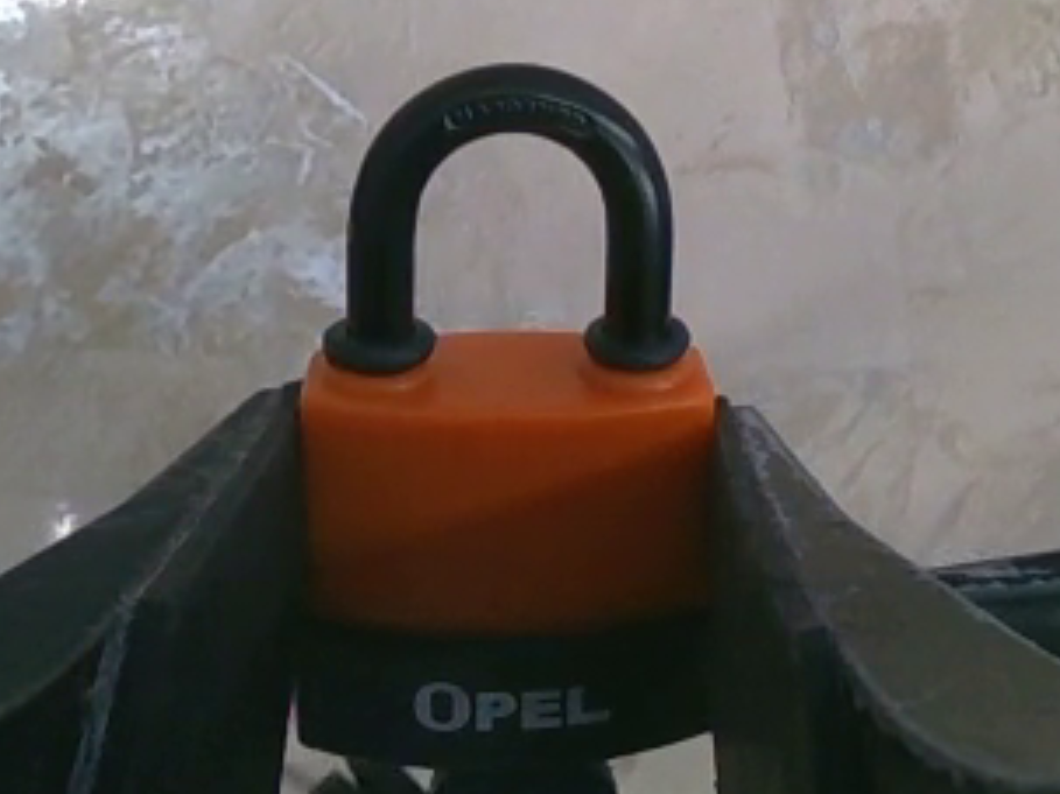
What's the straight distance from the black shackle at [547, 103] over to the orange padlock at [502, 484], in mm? Around 37 mm, point to point.
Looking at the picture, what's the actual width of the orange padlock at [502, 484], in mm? Close to 40 mm.
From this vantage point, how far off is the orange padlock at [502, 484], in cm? The depth is 13.2 cm.
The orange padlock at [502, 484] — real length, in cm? I'd put the orange padlock at [502, 484] at 7.0 cm.
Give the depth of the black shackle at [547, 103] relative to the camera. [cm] 12.9 cm or so.
